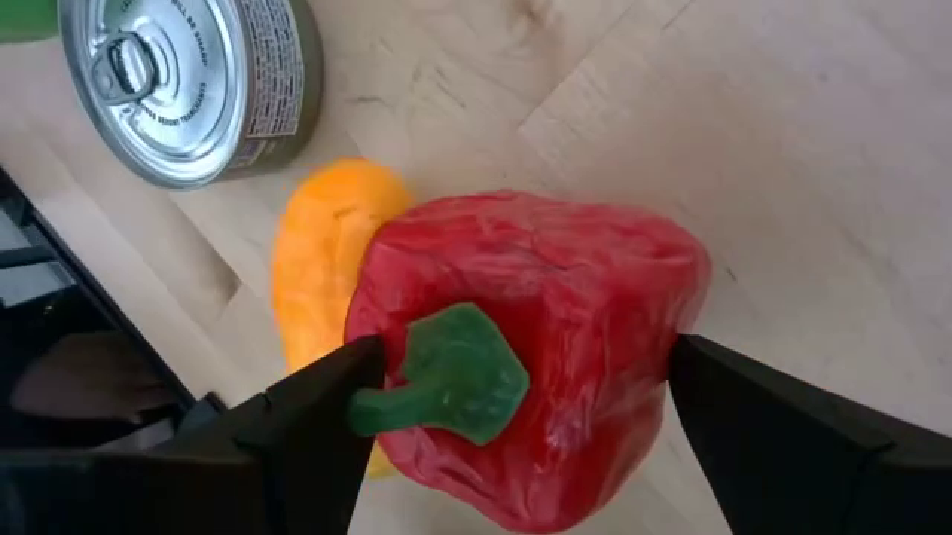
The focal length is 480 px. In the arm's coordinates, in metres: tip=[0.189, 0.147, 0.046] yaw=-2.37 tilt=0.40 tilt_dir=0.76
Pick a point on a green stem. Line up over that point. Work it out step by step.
Green stem: at (470, 375)
Where the gripper would land: (523, 350)
Offset right in the picture ≈ -0.003 m
Offset up in the picture ≈ 0.007 m (measured parallel to the ground, though from here the point appears below the landing spot)
Picture right, in the arm's axes = (cos(yaw), sin(yaw)) = (cos(-2.37), sin(-2.37)) = (-0.717, -0.697)
Picture up, in the arm's axes = (-sin(yaw), cos(yaw)) = (0.697, -0.717)
Move = offset right × picture right + offset up × picture up = -0.003 × (-0.717, -0.697) + 0.007 × (0.697, -0.717) = (0.007, -0.003) m
Target = tip + move = (0.189, 0.147) + (0.007, -0.003) = (0.196, 0.144) m
Distance to move = √(0.007² + (-0.003)²) = 0.008 m
Lined up already (within 0.02 m)? 0.008 < 0.02, so yes
